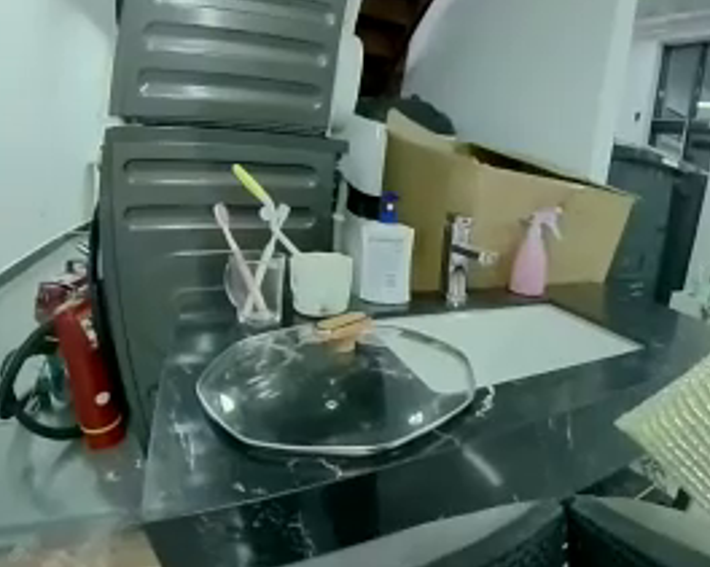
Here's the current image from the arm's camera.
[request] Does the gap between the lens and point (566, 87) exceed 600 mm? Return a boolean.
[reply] true
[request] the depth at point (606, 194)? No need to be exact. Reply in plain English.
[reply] That's 894 mm.
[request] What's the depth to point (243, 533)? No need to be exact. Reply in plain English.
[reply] Estimated at 314 mm.
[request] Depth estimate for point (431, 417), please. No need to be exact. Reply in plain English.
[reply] About 394 mm from the camera.
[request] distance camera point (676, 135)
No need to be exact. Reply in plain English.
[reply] The camera is 4279 mm from point (676, 135).
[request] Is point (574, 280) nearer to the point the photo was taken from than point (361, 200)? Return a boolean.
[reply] true
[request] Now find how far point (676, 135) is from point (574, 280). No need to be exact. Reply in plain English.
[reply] Looks like 5392 mm.
